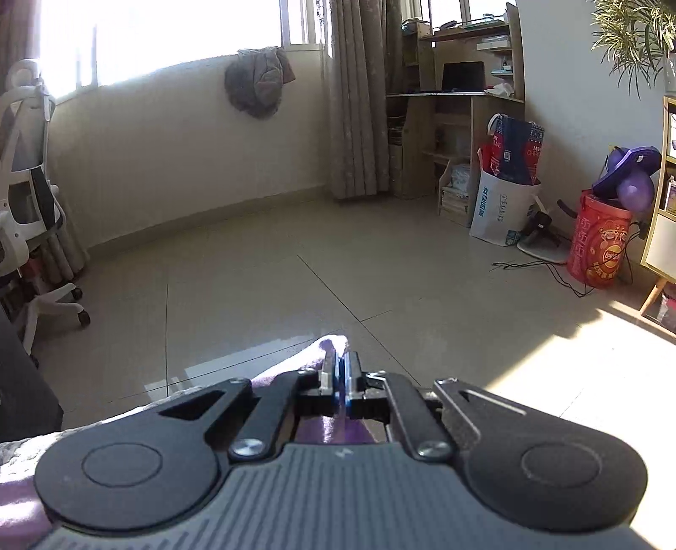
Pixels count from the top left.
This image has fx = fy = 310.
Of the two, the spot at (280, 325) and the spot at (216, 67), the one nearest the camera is the spot at (280, 325).
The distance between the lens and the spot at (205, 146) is 165 centimetres.
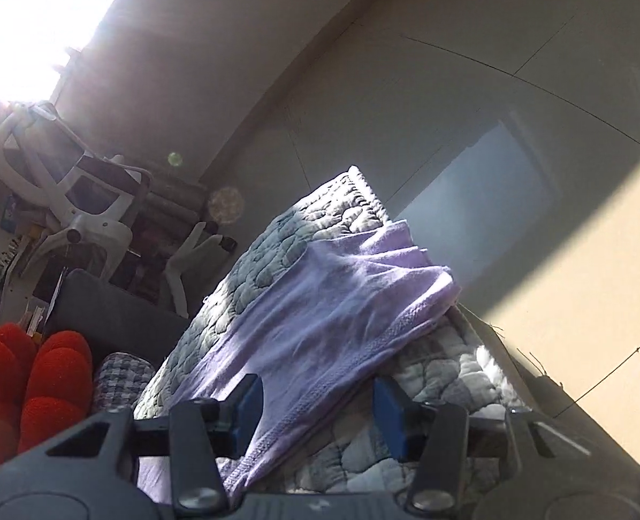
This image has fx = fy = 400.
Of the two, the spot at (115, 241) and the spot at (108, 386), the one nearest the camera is the spot at (108, 386).
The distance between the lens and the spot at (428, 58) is 105 centimetres.
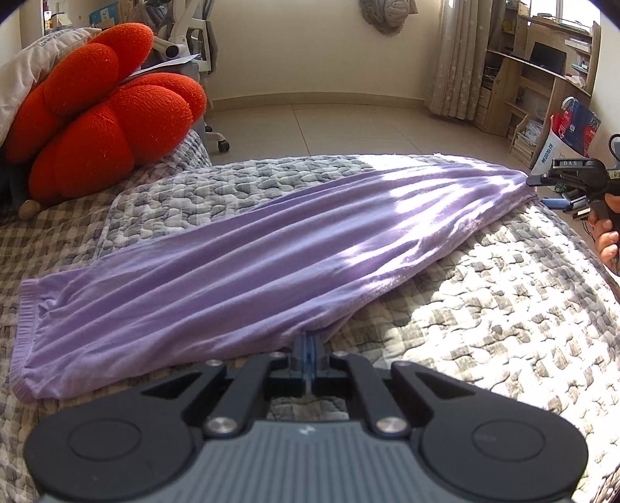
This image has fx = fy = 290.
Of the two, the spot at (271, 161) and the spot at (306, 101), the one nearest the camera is the spot at (271, 161).
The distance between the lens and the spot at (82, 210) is 31 centimetres.
